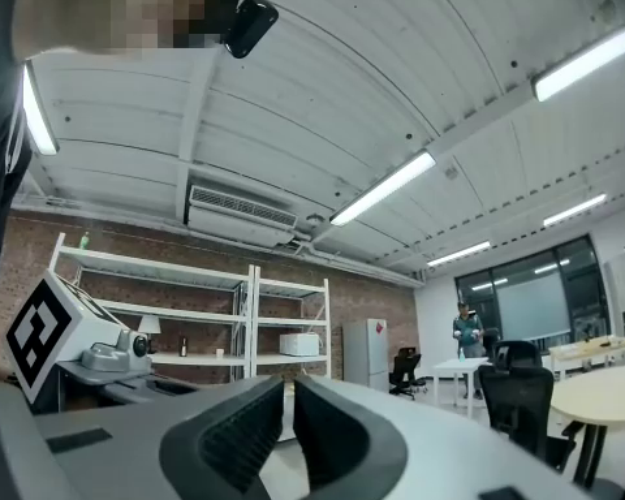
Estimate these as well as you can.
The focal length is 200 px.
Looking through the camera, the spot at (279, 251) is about 291.9 cm away.
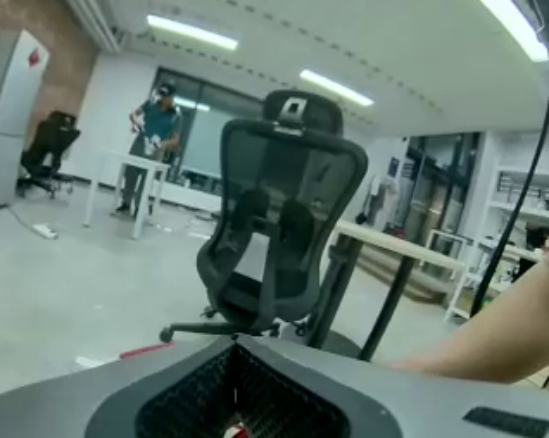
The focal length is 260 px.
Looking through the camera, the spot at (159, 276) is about 171.8 cm away.
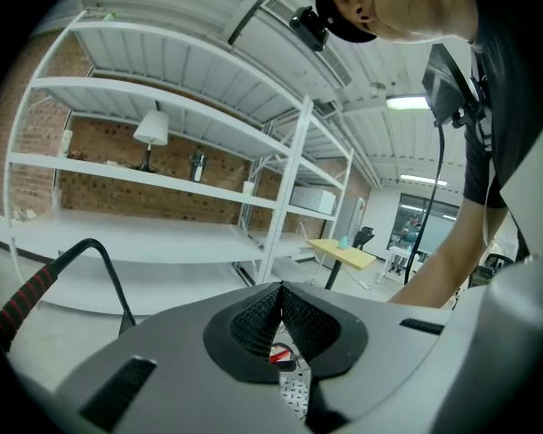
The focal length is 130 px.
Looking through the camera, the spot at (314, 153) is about 181.8 cm away.
